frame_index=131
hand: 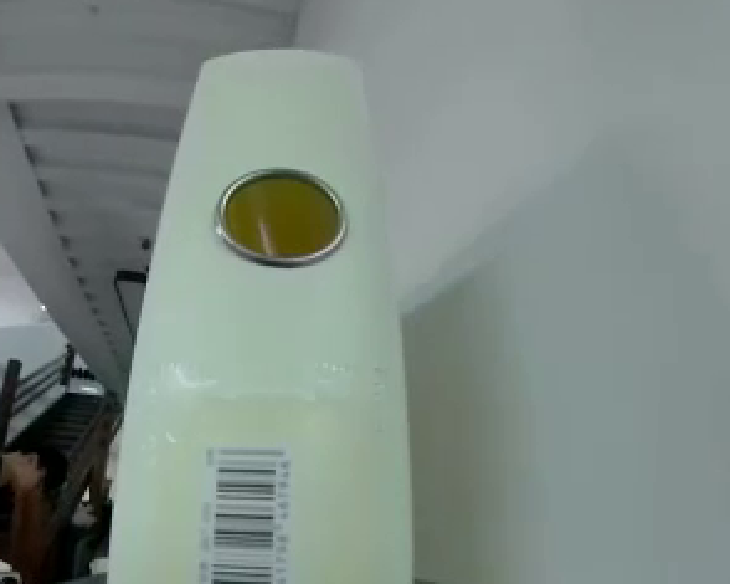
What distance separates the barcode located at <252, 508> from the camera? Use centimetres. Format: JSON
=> {"estimate_cm": 6.3}
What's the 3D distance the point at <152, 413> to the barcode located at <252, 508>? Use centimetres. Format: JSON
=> {"estimate_cm": 3.0}
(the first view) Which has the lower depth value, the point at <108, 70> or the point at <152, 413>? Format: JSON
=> {"estimate": "point at <152, 413>"}
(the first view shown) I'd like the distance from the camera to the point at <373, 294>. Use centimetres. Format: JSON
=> {"estimate_cm": 9.5}
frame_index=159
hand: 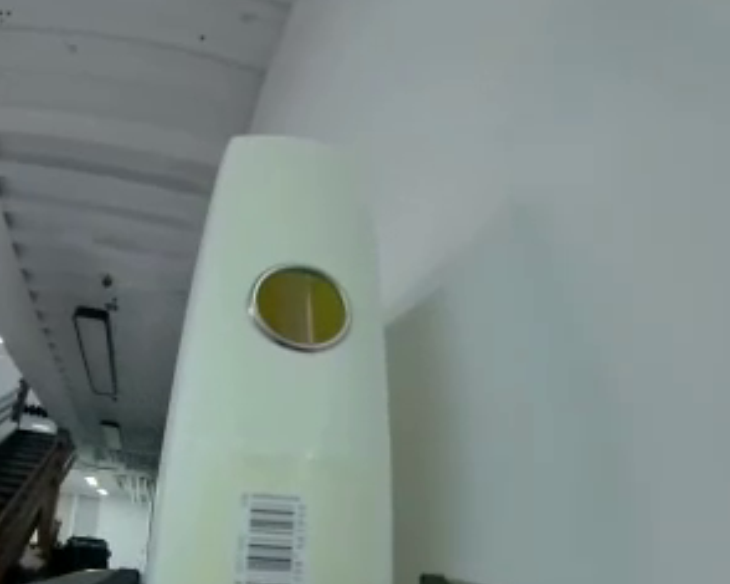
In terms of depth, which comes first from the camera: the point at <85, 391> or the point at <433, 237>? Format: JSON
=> {"estimate": "point at <433, 237>"}
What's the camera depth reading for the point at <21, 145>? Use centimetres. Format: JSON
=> {"estimate_cm": 125.3}
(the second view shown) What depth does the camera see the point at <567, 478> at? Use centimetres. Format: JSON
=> {"estimate_cm": 11.7}
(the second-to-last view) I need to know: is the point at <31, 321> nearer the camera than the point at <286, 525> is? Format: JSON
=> {"estimate": false}
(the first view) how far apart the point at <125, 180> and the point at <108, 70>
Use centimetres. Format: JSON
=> {"estimate_cm": 70.5}
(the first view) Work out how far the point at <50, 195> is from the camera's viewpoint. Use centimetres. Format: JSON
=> {"estimate_cm": 164.1}
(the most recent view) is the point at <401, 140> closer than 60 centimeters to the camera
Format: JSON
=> {"estimate": true}
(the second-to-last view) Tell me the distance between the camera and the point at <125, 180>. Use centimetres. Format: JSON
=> {"estimate_cm": 169.9}
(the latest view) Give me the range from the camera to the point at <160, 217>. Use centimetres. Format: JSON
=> {"estimate_cm": 174.5}
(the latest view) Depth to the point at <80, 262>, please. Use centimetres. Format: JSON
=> {"estimate_cm": 182.5}
